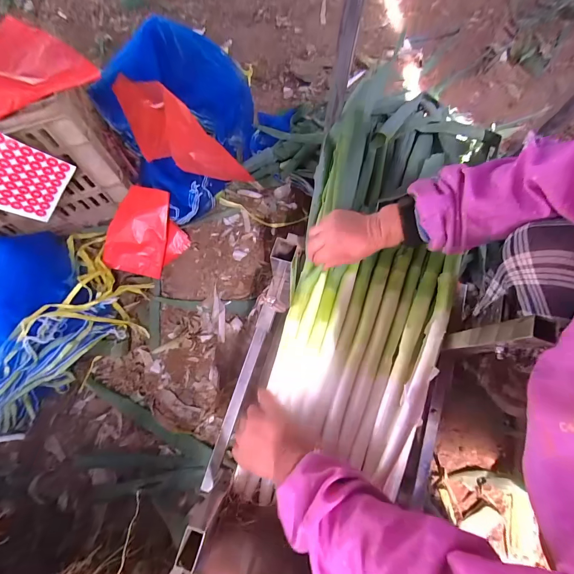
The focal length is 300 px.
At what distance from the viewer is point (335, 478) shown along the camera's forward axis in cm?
34.6

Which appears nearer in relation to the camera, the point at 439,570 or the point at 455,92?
the point at 439,570

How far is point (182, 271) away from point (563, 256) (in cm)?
74.2

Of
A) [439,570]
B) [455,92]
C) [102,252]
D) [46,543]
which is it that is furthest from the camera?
[455,92]

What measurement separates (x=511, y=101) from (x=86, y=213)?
4.606 feet

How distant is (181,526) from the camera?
22.81 inches

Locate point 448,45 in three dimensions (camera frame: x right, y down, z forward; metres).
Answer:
(0.597, -0.892, 1.099)

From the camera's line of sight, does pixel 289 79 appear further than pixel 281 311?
Yes

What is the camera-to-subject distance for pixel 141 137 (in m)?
0.799

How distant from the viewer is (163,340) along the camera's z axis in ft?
2.406

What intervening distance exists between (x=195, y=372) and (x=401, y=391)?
1.526ft

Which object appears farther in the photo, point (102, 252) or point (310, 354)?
point (102, 252)

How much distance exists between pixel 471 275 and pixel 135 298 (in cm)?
88.2

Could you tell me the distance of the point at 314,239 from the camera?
0.461 m

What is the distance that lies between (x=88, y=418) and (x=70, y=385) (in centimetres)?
8.9

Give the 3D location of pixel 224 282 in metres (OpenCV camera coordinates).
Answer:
(-0.162, -0.010, 0.769)

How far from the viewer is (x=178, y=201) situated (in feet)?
2.471

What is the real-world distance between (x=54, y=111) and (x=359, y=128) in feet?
1.893

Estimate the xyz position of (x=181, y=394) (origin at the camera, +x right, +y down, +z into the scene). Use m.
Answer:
(-0.243, 0.247, 0.683)

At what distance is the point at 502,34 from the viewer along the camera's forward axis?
108.5cm

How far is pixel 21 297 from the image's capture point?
652 mm

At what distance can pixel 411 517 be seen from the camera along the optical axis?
0.980 ft

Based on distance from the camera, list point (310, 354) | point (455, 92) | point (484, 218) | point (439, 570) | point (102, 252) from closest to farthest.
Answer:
point (439, 570), point (484, 218), point (310, 354), point (102, 252), point (455, 92)
